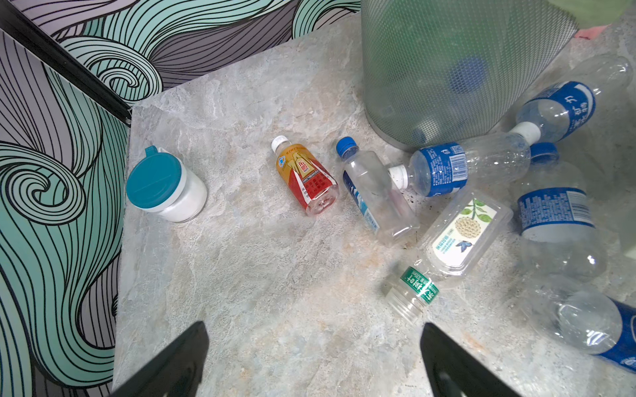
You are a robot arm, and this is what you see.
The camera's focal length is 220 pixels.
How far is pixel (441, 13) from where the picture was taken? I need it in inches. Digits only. 7.5
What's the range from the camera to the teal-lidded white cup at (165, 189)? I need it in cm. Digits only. 31.6
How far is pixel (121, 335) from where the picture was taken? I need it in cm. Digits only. 33.3
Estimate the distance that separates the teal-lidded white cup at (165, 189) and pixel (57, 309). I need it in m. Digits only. 0.229
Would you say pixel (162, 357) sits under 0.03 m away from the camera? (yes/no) no
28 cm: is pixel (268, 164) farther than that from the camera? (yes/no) yes
